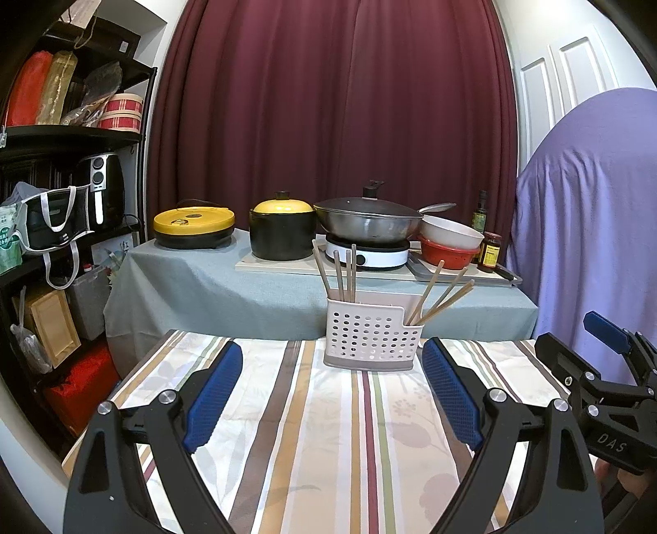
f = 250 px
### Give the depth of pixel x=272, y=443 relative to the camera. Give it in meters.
0.299 meters.

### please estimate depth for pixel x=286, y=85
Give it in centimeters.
86.7 centimeters.

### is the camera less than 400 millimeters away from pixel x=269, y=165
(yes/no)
No.

